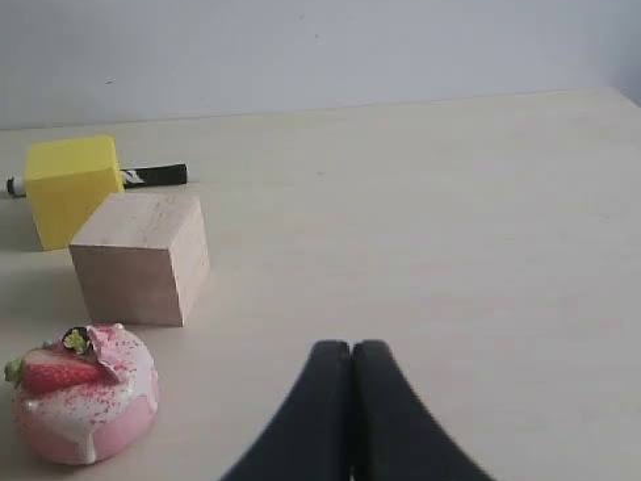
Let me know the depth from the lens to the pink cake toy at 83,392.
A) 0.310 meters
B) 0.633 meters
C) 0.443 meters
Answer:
A)
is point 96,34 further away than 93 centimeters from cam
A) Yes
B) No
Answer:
B)
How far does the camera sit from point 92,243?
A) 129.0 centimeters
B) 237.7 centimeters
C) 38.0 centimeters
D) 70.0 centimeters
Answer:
C)
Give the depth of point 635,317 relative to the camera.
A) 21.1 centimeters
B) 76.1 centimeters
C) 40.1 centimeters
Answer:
C)
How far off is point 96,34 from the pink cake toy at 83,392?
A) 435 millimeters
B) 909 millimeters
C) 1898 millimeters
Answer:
A)
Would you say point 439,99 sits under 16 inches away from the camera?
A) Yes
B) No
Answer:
B)
